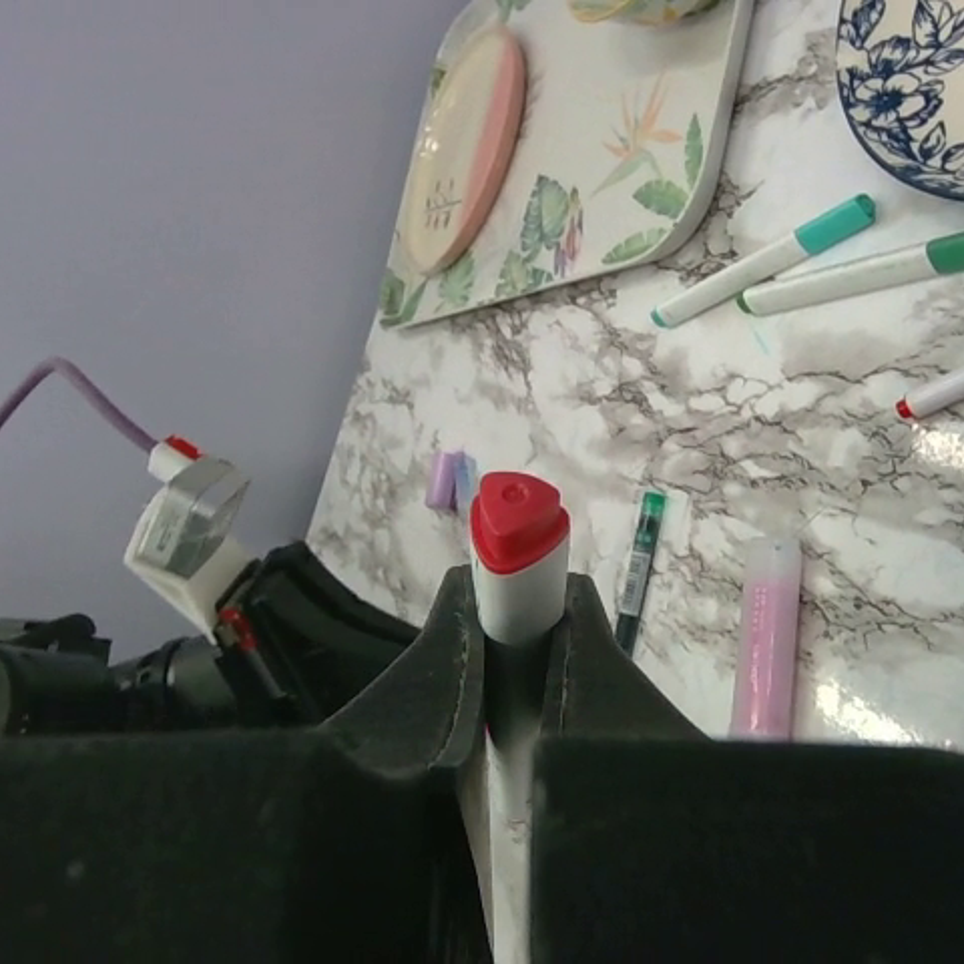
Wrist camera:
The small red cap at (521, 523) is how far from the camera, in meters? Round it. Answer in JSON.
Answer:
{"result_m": 0.10}
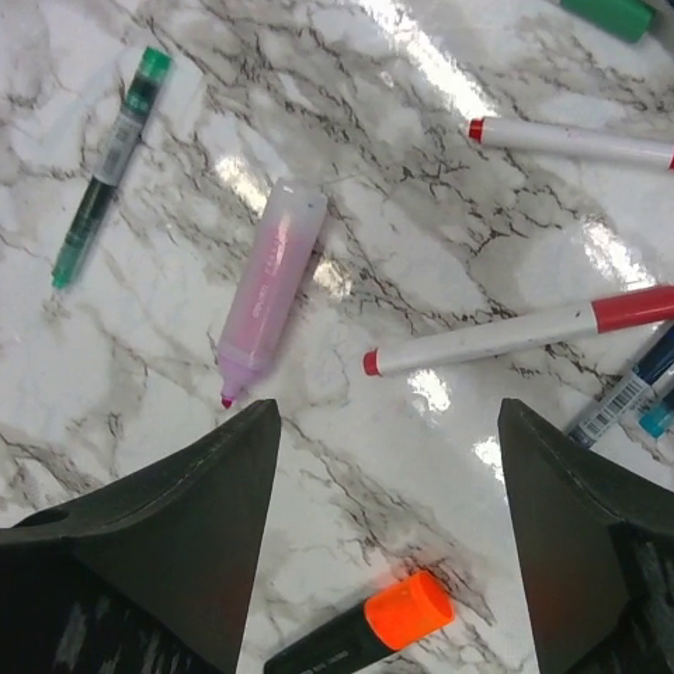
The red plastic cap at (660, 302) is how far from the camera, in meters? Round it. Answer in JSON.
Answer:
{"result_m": 0.20}
